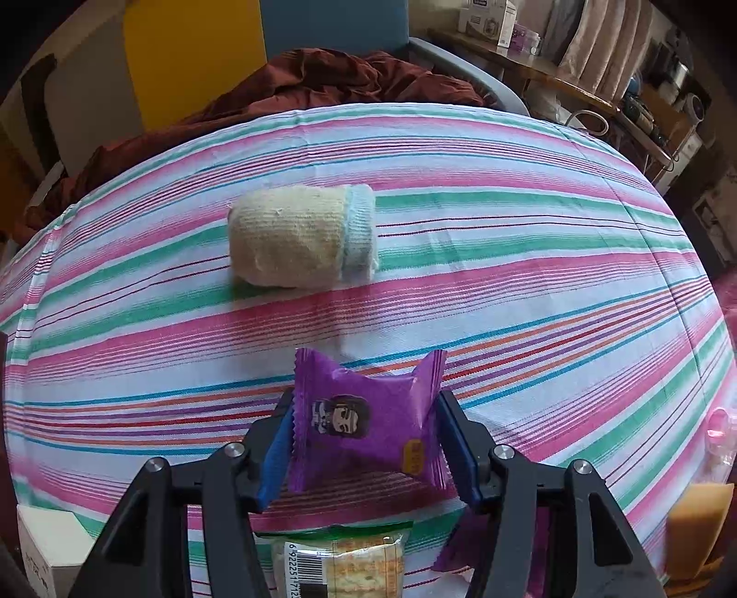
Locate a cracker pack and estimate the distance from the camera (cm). (339, 564), 7.2 centimeters
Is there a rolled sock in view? yes
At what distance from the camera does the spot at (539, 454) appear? about 10.7 centimeters
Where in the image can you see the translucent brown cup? no translucent brown cup in this image
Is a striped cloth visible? yes
